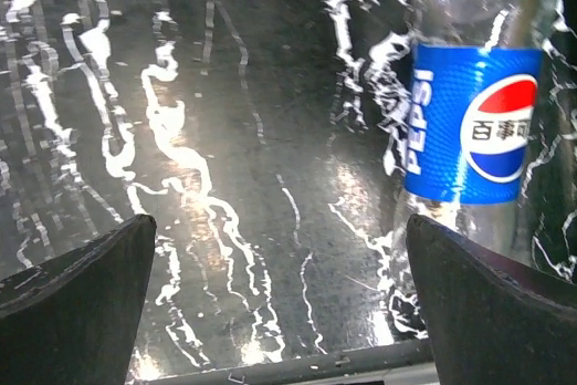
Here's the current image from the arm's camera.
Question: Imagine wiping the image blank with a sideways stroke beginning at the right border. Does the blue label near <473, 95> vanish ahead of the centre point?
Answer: yes

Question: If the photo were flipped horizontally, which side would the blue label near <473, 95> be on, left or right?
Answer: left

